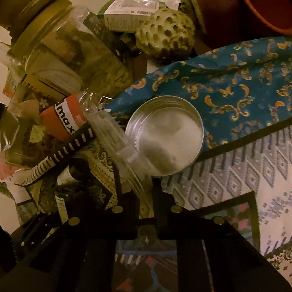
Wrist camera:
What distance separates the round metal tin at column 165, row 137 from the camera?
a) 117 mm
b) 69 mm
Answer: a
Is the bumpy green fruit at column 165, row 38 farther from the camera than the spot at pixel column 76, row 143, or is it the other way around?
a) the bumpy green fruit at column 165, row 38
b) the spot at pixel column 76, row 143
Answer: b
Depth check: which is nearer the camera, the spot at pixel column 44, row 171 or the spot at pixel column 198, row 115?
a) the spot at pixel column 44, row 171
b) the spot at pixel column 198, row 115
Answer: b
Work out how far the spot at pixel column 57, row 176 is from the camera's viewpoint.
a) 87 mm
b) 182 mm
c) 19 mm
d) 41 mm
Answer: b
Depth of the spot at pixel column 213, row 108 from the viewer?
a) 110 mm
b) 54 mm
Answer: a
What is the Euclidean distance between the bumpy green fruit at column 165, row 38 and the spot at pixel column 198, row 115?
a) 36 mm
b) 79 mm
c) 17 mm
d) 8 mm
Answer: b
